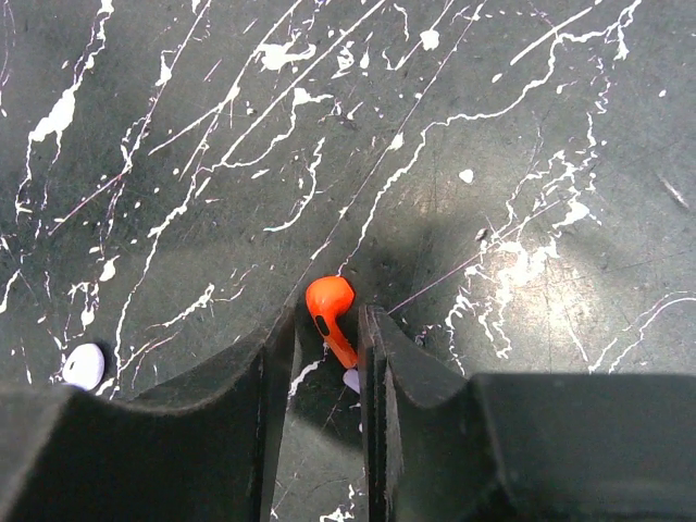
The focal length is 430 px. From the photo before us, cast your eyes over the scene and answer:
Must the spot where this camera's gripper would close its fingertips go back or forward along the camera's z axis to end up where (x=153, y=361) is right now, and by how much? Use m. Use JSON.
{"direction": "forward", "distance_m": 0.024}

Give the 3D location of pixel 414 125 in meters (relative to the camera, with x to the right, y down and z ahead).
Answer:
(0.023, -0.048, 0.148)

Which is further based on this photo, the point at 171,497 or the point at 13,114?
the point at 13,114

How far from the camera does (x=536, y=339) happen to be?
143 mm

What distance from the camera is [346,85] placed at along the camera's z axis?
6.00 inches

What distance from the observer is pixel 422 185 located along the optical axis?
5.84 inches

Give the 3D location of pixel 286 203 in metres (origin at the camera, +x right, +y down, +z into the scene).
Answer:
(-0.023, -0.023, 0.159)

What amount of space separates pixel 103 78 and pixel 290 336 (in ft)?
0.439

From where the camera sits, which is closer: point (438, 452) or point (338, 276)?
point (438, 452)

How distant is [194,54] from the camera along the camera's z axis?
0.539 ft

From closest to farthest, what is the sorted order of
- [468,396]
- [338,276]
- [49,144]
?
[468,396]
[338,276]
[49,144]

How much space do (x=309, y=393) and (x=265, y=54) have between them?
127 mm

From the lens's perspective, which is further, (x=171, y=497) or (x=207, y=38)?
(x=207, y=38)

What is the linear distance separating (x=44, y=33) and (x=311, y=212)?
14.0 cm

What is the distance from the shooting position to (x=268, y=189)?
16.0cm

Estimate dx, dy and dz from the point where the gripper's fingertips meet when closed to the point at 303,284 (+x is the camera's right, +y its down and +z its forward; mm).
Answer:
(-8, -10, 9)

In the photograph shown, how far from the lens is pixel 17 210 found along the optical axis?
0.184 m

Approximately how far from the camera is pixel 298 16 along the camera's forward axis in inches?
6.11

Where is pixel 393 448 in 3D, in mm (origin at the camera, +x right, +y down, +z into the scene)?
(6, 25, 57)

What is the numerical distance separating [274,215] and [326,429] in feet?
0.268

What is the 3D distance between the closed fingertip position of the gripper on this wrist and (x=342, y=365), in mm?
22

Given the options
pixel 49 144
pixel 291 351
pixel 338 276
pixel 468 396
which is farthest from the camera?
pixel 49 144

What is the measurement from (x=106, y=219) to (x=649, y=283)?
0.202 m

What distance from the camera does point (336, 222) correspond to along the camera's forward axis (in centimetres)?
15.5

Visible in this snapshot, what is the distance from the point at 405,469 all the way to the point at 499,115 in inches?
4.81

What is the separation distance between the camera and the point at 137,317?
174 millimetres

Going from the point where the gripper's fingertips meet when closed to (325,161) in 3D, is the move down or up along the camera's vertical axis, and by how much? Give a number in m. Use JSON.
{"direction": "up", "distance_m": 0.054}
